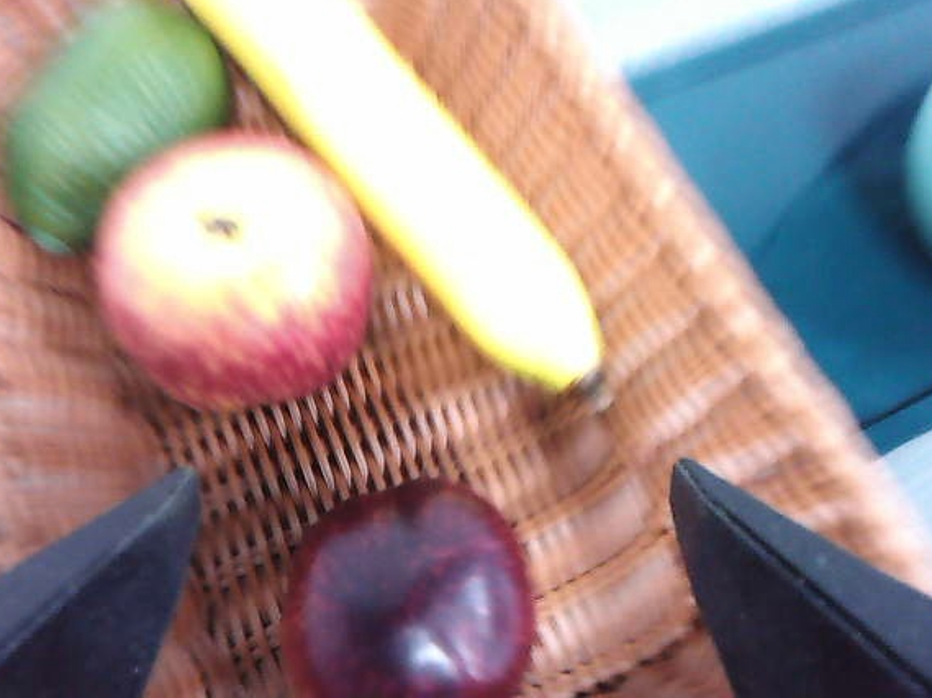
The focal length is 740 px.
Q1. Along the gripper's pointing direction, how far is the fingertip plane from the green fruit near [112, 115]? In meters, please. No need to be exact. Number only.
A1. 0.11

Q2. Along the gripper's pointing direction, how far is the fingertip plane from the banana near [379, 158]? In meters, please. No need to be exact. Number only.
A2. 0.11

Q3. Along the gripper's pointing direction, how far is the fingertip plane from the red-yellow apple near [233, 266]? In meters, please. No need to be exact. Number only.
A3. 0.06

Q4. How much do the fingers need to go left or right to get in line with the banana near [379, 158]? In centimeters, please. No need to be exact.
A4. 2 to the left

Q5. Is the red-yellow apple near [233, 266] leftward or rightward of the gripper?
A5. left

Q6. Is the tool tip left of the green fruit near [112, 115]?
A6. no

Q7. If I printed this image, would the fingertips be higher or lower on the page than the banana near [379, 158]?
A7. lower

